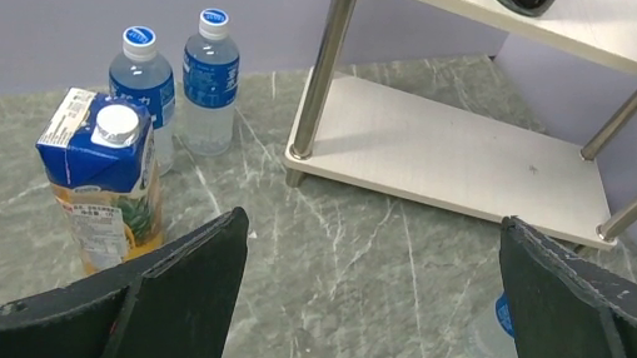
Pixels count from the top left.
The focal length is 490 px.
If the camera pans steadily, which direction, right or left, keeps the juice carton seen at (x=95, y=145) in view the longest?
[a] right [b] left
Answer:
b
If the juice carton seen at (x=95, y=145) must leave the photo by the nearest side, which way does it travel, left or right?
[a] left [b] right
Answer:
a
